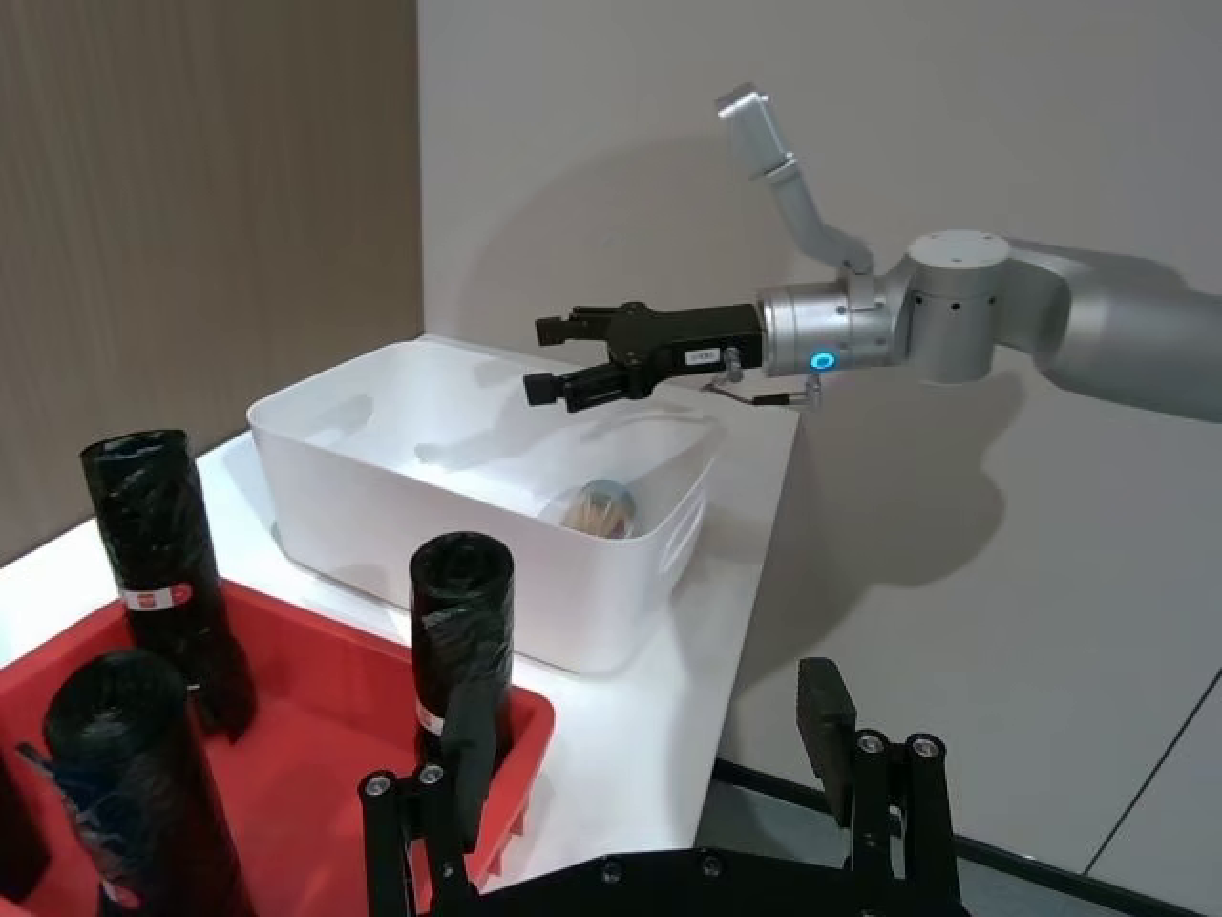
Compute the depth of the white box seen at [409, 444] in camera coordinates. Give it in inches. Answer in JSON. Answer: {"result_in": 26.1}
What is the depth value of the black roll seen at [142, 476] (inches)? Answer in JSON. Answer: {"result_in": 13.4}
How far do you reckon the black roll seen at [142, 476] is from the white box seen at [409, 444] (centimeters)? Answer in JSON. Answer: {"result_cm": 32.5}
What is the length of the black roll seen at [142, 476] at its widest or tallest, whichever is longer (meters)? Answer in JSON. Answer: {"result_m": 0.155}
